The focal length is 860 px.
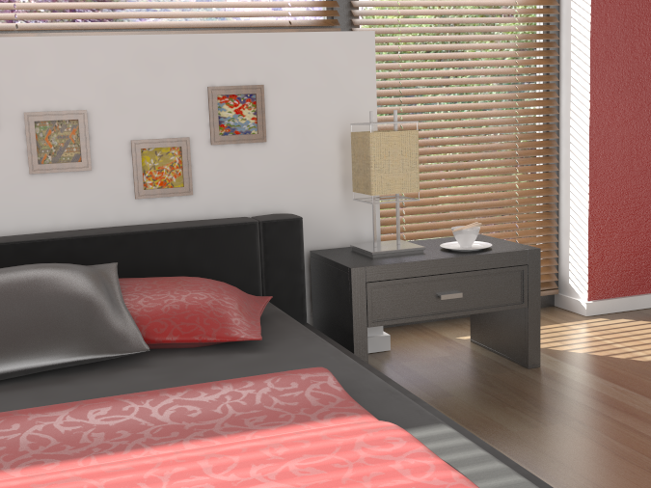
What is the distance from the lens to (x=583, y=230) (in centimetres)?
372

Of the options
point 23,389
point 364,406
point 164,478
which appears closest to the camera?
point 164,478

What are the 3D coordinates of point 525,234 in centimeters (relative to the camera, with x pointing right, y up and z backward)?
(87, 4, -378)

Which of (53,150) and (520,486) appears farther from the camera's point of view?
(53,150)

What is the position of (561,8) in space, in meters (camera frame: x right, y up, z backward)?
(1.01, 1.01, -3.72)

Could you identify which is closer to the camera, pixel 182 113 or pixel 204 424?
pixel 204 424

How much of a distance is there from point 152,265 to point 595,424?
4.71ft

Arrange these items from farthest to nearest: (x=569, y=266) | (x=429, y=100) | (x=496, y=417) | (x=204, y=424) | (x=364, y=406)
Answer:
(x=569, y=266) > (x=429, y=100) > (x=496, y=417) > (x=364, y=406) > (x=204, y=424)

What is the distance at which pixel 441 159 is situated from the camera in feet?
11.8

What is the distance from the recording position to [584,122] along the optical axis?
11.9ft

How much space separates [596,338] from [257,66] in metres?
1.67

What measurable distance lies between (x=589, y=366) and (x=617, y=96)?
1.25 metres

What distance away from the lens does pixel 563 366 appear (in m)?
3.04

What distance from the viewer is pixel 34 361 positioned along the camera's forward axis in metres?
2.03

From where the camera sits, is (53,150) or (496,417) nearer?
(496,417)

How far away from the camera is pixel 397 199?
3.01m

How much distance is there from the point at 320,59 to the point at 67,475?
204 cm

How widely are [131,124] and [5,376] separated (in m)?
1.13

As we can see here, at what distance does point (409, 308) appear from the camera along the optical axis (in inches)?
112

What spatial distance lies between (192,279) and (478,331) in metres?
1.32

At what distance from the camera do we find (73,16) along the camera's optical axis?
301cm

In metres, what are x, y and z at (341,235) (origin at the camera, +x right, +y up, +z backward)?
(0.06, 0.03, -3.19)

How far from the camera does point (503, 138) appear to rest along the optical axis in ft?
12.1
